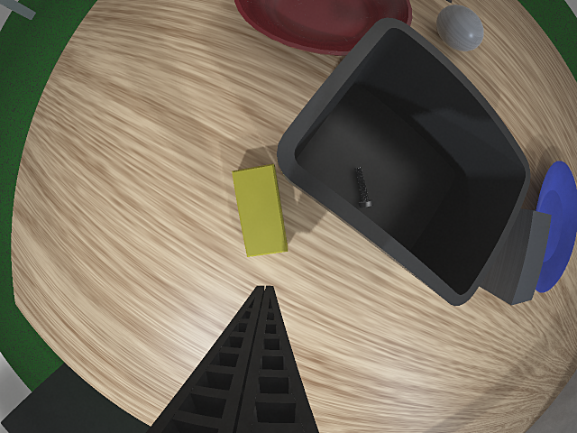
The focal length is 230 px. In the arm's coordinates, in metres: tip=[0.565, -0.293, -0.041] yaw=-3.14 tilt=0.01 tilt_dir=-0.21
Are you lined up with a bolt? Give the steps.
Bolt: pixel (362, 190)
Where the gripper would land: (270, 273)
Gap right in the picture ≈ 0.058 m
Gap up in the picture ≈ 0.058 m
Picture right, in the arm's axes = (cos(yaw), sin(yaw)) = (cos(-3.14), sin(-3.14)) = (-1.000, -0.002)
Picture up, in the arm's axes = (-sin(yaw), cos(yaw)) = (0.002, -1.000)
Move = gap right · picture right + gap up · picture up = 0.058 · (-1.000, -0.002) + 0.058 · (0.002, -1.000) = (-0.058, -0.058) m
New position = tip + move = (0.565, -0.293) + (-0.058, -0.058) = (0.507, -0.351) m
Length of the move = √((-0.058)² + (-0.058)²) = 0.082 m
Lined up (within 0.02 m)? 0.082 ≥ 0.02, so no
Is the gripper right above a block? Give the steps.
Block: pixel (260, 210)
Where the gripper would land: (270, 273)
Gap right in the picture ≈ -0.006 m
Gap up in the picture ≈ 0.045 m
Picture right, in the arm's axes = (cos(yaw), sin(yaw)) = (cos(-3.14), sin(-3.14)) = (-1.000, -0.002)
Picture up, in the arm's axes = (-sin(yaw), cos(yaw)) = (0.002, -1.000)
Move = gap right · picture right + gap up · picture up = -0.006 · (-1.000, -0.002) + 0.045 · (0.002, -1.000) = (0.006, -0.045) m
New position = tip + move = (0.565, -0.293) + (0.006, -0.045) = (0.571, -0.338) m
Length of the move = √(0.006² + (-0.045)²) = 0.045 m
Lined up (within 0.02 m)? 0.045 ≥ 0.02, so no
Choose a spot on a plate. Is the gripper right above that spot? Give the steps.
Plate: pixel (550, 208)
Where the gripper would land: (270, 273)
Gap right in the picture ≈ 0.314 m
Gap up in the picture ≈ 0.056 m
Picture right, in the arm's axes = (cos(yaw), sin(yaw)) = (cos(-3.14), sin(-3.14)) = (-1.000, -0.002)
Picture up, in the arm's axes = (-sin(yaw), cos(yaw)) = (0.002, -1.000)
Move = gap right · picture right + gap up · picture up = 0.314 · (-1.000, -0.002) + 0.056 · (0.002, -1.000) = (-0.314, -0.057) m
New position = tip + move = (0.565, -0.293) + (-0.314, -0.057) = (0.251, -0.350) m
Length of the move = √((-0.314)² + (-0.057)²) = 0.319 m
Lined up (within 0.02 m)? 0.319 ≥ 0.02, so no
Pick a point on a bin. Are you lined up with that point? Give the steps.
Bin: pixel (410, 159)
Where the gripper would land: (270, 273)
Gap right in the picture ≈ 0.095 m
Gap up in the picture ≈ 0.082 m
Picture right, in the arm's axes = (cos(yaw), sin(yaw)) = (cos(-3.14), sin(-3.14)) = (-1.000, -0.002)
Picture up, in the arm's axes = (-sin(yaw), cos(yaw)) = (0.002, -1.000)
Move = gap right · picture right + gap up · picture up = 0.095 · (-1.000, -0.002) + 0.082 · (0.002, -1.000) = (-0.095, -0.082) m
New position = tip + move = (0.565, -0.293) + (-0.095, -0.082) = (0.470, -0.375) m
Length of the move = √((-0.095)² + (-0.082)²) = 0.125 m
Lined up (within 0.02 m)? 0.125 ≥ 0.02, so no
